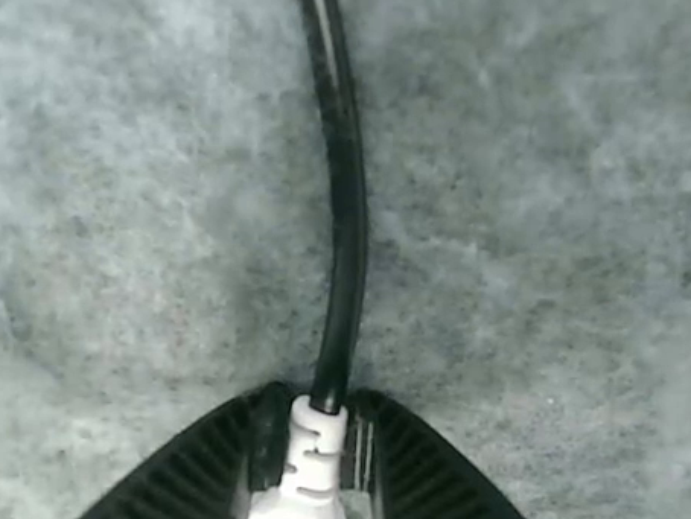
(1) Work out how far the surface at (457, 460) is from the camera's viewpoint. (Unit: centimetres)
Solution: 10.0 cm
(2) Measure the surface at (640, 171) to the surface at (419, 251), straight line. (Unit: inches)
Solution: 1.3 in
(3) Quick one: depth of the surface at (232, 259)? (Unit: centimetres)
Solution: 10.5 cm
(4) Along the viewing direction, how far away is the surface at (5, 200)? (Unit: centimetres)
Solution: 10.2 cm
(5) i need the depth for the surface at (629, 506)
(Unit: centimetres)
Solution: 12.1 cm
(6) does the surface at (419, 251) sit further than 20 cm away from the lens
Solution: no
